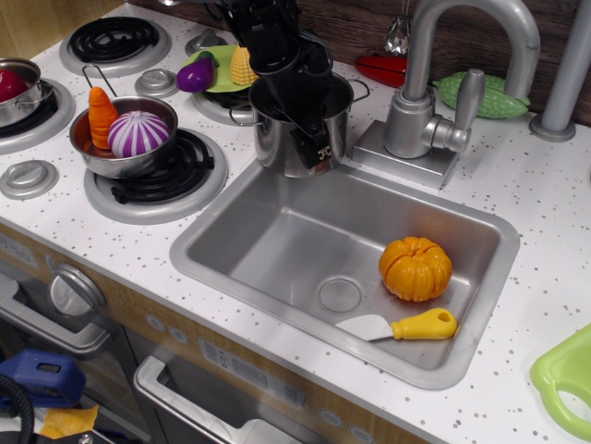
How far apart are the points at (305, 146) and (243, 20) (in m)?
0.11
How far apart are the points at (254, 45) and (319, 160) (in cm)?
12.7
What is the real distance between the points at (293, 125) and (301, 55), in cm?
10.4
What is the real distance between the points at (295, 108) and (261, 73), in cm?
4.7
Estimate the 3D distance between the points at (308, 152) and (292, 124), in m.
0.06
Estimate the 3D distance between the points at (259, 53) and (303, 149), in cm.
8.9
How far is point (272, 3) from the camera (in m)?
0.40
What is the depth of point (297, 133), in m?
0.46
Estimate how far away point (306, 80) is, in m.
0.44
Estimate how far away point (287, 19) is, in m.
0.39
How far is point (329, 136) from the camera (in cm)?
46.5
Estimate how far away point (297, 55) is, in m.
0.41
